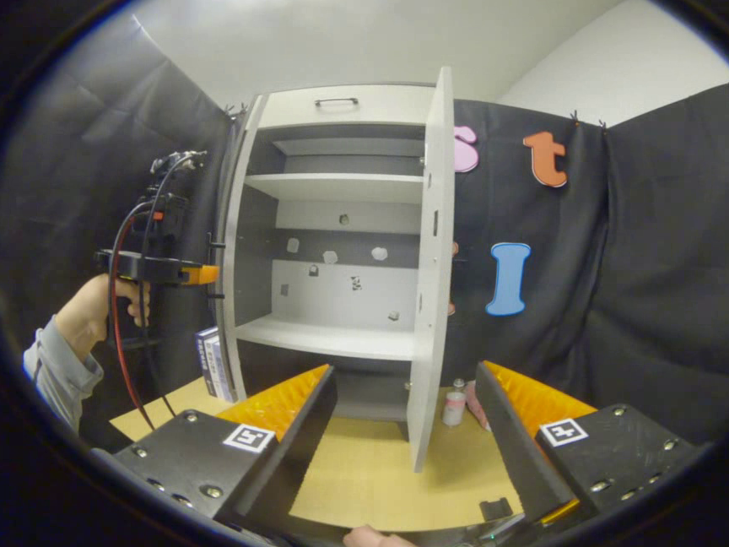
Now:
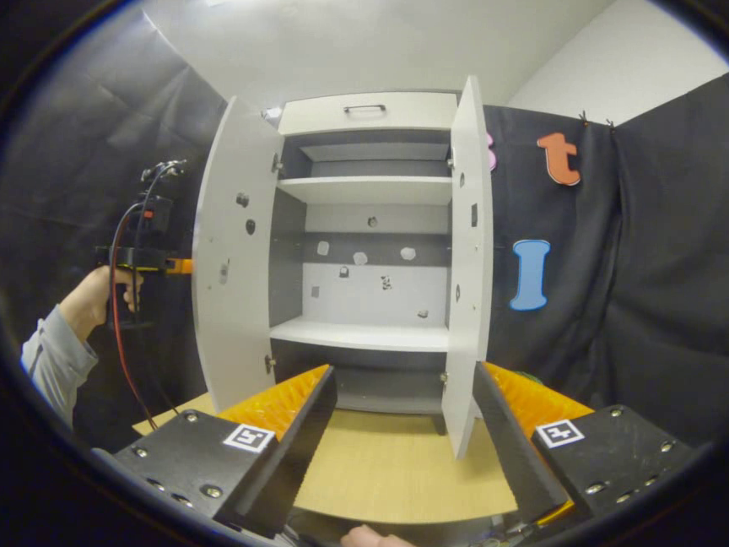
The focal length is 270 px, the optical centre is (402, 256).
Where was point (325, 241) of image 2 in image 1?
[295, 238]
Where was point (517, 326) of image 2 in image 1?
[493, 331]
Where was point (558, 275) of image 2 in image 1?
[538, 280]
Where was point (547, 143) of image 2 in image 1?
[533, 142]
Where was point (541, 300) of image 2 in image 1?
[518, 306]
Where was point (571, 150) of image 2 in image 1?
[559, 151]
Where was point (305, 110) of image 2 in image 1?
[276, 103]
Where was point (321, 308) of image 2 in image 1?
[290, 307]
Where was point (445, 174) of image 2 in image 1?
[417, 172]
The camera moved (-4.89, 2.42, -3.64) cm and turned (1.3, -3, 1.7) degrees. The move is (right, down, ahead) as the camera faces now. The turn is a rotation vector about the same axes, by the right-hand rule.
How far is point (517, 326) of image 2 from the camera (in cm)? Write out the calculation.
Same point in image 1: (493, 331)
Lens distortion: too large to triangulate
Depth by eye ≈ 100.6 cm
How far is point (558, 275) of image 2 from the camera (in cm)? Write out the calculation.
Same point in image 1: (538, 280)
Lens distortion: too large to triangulate
Depth by eye ≈ 98.0 cm
